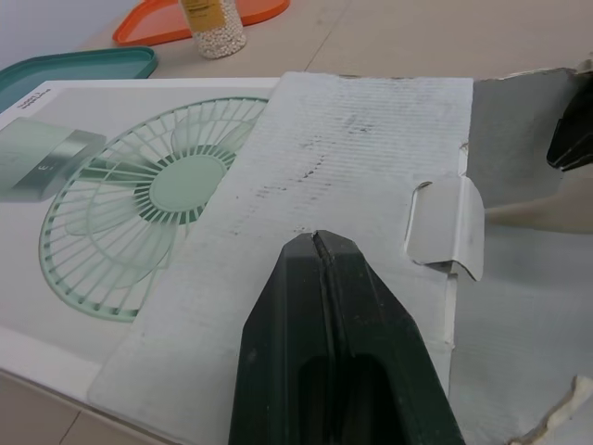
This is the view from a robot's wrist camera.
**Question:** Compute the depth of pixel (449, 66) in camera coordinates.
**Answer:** 0.294 metres from the camera.

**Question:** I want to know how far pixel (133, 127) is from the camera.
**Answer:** 0.168 metres, roughly.

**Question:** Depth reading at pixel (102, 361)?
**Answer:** Somewhere near 0.096 metres.

